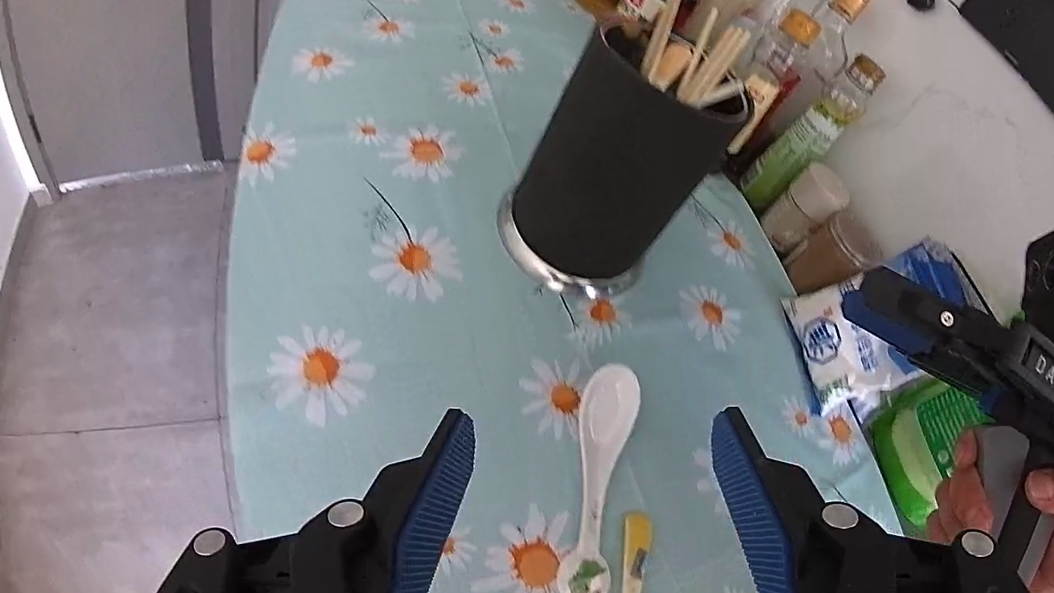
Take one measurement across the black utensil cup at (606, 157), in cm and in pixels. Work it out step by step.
Real span ≈ 9.6 cm
Endpoints: (548, 124), (684, 201)
Apparent span = √((684 − 548)² + (201 − 124)²) = 156 px
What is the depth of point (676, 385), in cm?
34.6
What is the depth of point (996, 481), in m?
0.170
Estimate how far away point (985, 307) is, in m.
0.327
